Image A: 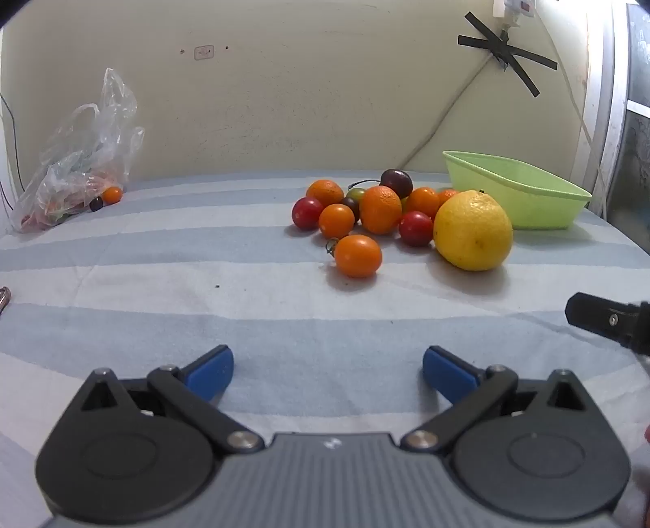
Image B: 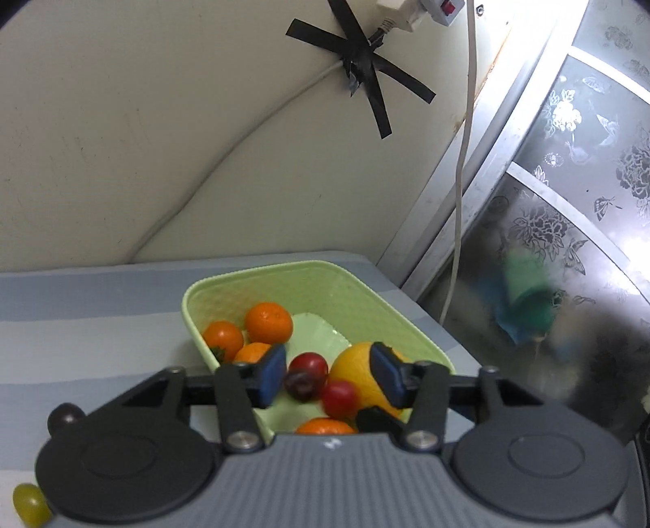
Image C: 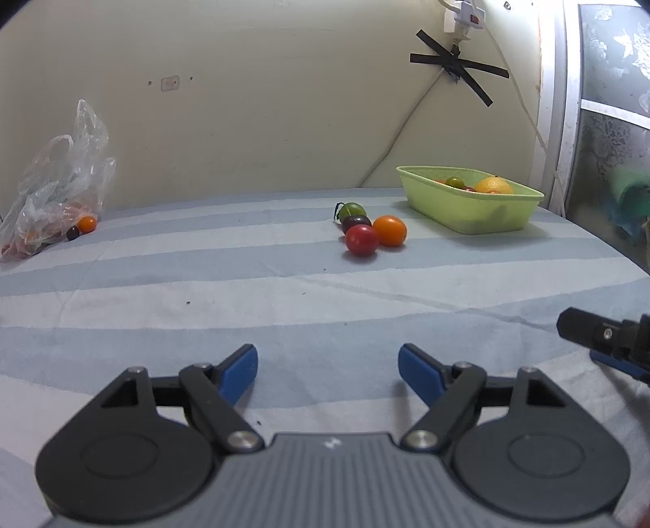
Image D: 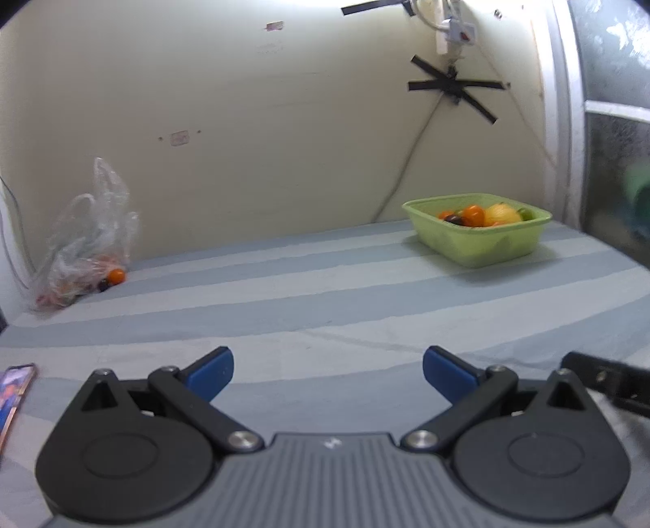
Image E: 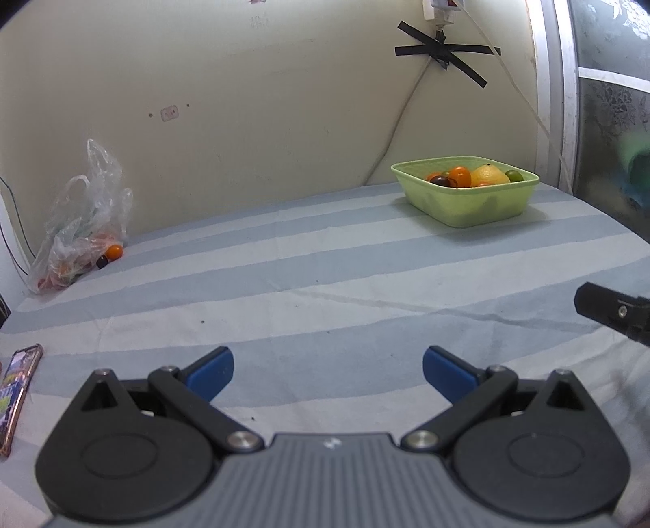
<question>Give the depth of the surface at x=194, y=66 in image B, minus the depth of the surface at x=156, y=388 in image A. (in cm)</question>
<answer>10.4</answer>
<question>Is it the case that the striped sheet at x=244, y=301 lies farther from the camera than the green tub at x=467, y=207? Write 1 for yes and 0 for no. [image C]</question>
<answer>0</answer>
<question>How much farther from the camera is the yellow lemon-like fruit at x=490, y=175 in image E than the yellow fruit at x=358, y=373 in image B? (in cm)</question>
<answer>14.0</answer>
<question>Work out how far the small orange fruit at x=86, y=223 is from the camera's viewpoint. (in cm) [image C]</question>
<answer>36.7</answer>
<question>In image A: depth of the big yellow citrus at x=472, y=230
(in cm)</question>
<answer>19.7</answer>
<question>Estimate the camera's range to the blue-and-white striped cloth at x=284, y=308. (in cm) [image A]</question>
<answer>18.8</answer>
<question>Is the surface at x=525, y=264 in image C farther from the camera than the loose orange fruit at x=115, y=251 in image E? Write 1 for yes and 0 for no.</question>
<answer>0</answer>
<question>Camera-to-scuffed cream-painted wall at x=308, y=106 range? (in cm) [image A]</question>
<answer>43.3</answer>
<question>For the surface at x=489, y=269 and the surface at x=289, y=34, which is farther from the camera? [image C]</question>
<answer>surface at x=289, y=34</answer>
